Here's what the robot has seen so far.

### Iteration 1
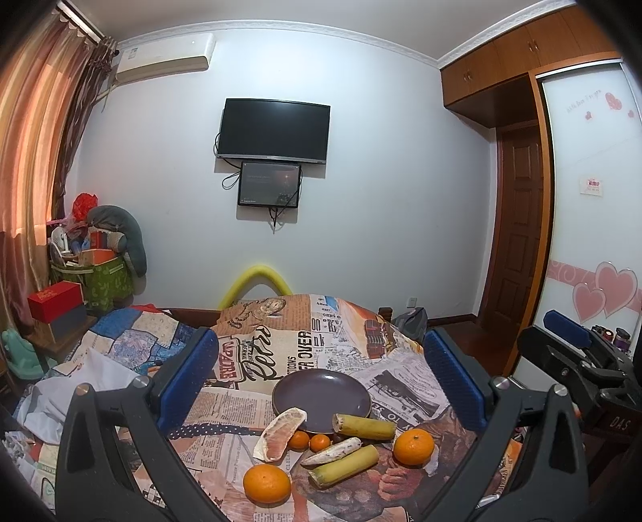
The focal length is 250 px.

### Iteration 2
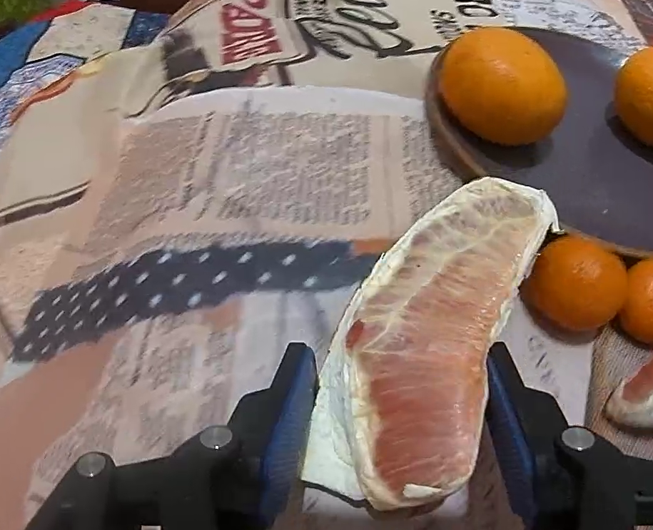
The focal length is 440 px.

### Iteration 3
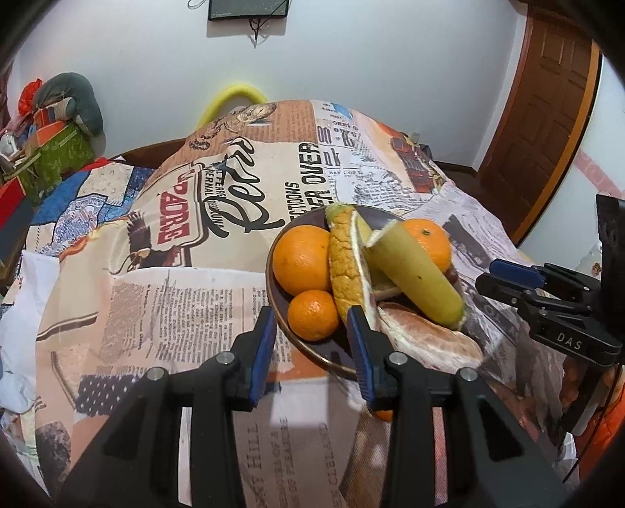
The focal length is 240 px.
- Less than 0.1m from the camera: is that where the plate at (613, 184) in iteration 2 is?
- No.
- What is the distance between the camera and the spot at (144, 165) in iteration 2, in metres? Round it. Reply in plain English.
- Roughly 0.2m.
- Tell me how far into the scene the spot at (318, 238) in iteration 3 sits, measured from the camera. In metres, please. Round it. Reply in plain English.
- Estimated at 0.2m.
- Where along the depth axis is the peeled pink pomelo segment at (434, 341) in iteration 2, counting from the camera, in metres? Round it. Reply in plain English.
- It's 0.1m away.
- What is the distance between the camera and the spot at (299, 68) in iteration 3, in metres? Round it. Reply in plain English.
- About 1.1m from the camera.
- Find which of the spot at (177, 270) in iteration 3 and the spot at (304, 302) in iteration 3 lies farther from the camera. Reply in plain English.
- the spot at (177, 270) in iteration 3
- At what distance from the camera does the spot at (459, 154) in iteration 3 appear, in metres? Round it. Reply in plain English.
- Looks like 1.8m.
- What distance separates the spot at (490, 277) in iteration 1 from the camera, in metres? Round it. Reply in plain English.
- Its depth is about 2.0m.
